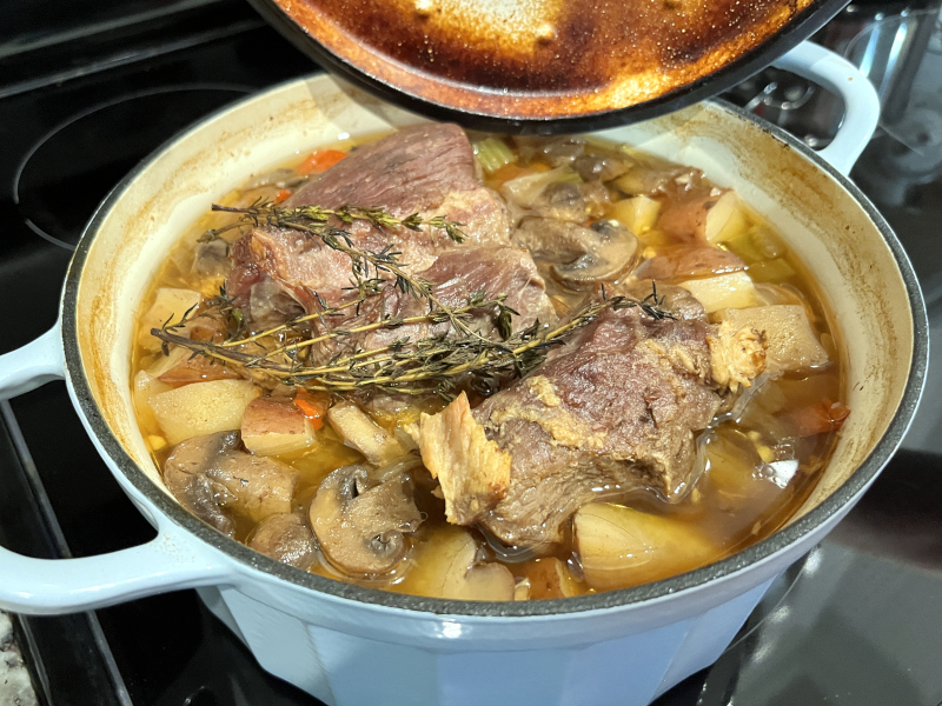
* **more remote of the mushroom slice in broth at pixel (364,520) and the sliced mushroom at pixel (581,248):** the sliced mushroom
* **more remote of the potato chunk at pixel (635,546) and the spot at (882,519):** the spot at (882,519)
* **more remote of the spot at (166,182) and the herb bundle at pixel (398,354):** the spot at (166,182)
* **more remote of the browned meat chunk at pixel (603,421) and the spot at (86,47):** the spot at (86,47)
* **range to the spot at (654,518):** 30 cm
